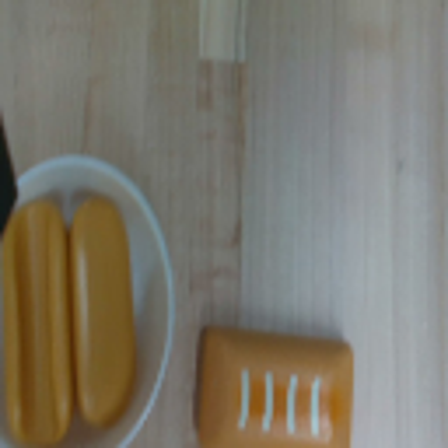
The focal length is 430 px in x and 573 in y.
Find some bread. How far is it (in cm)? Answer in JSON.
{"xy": [278, 390], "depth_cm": 26.2}
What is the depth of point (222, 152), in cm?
29.0
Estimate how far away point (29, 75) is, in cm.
29.5
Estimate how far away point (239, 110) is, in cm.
29.3
